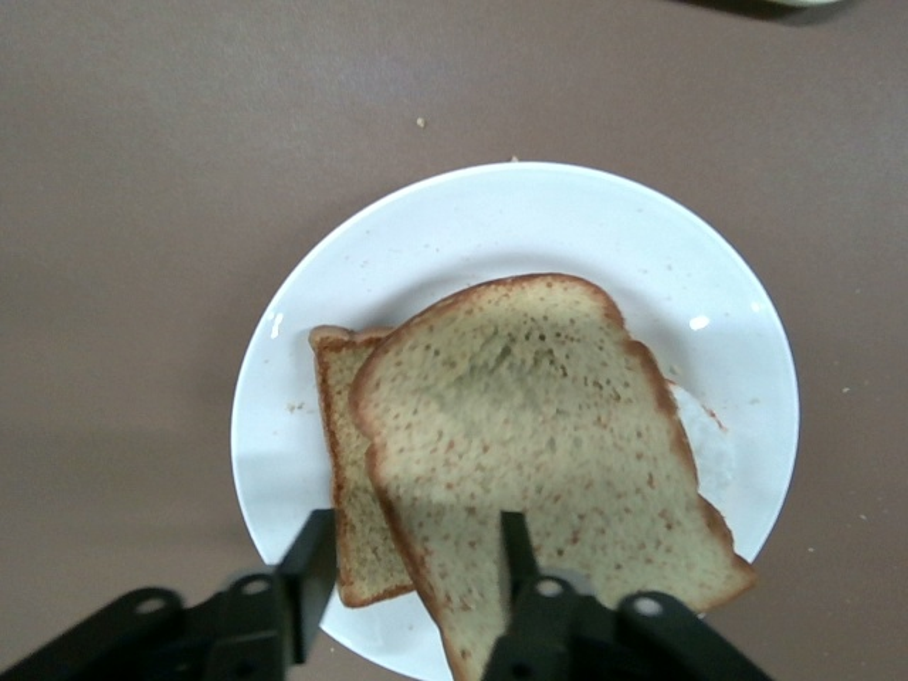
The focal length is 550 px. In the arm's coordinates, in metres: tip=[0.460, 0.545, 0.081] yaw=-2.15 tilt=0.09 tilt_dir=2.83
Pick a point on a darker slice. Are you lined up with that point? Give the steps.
Darker slice: pixel (355, 483)
Going straight down, the gripper lands at: (423, 503)
Offset right in the image ≈ -0.026 m
Offset up in the image ≈ 0.001 m
Image right, in the arm's axes = (cos(yaw), sin(yaw)) = (cos(-2.15), sin(-2.15)) = (-0.547, -0.837)
Image up, in the arm's axes = (-sin(yaw), cos(yaw)) = (0.837, -0.547)
Move = offset right × image right + offset up × image up = -0.026 × (-0.547, -0.837) + 0.001 × (0.837, -0.547) = (0.015, 0.021) m
Goal = tip + move = (0.460, 0.545) + (0.015, 0.021) = (0.475, 0.566) m
Distance to move = √(0.015² + 0.021²) = 0.026 m
Lined up (within 0.02 m)? 0.026 ≥ 0.02, so no
